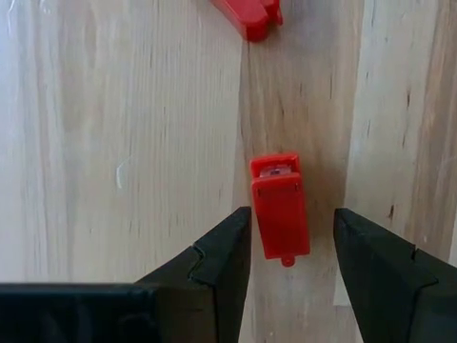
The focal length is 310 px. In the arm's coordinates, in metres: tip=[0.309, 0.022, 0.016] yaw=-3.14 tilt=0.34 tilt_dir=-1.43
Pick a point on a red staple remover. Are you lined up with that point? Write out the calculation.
Red staple remover: at (277, 189)
Spot straight below the gripper: (294, 228)
Gap right in the image ≈ -0.005 m
Gap up in the image ≈ 0.014 m
Image right, in the arm's axes = (cos(yaw), sin(yaw)) = (cos(-3.14), sin(-3.14)) = (-1.000, -0.002)
Image up, in the arm's axes = (-sin(yaw), cos(yaw)) = (0.002, -1.000)
Move = gap right × image right + gap up × image up = -0.005 × (-1.000, -0.002) + 0.014 × (0.002, -1.000) = (0.005, -0.014) m
Goal = tip + move = (0.309, 0.022) + (0.005, -0.014) = (0.314, 0.008) m
Length of the move = √(0.005² + (-0.014)²) = 0.015 m
Lined up (within 0.02 m)? 0.015 < 0.02, so yes
